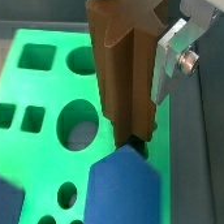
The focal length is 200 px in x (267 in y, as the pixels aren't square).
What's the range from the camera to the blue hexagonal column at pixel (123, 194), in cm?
12.1
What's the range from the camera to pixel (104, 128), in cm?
24.9
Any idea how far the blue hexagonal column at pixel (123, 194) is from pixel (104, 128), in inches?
5.2
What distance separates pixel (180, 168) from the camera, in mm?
275
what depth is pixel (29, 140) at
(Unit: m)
0.251
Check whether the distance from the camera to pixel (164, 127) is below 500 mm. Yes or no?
yes
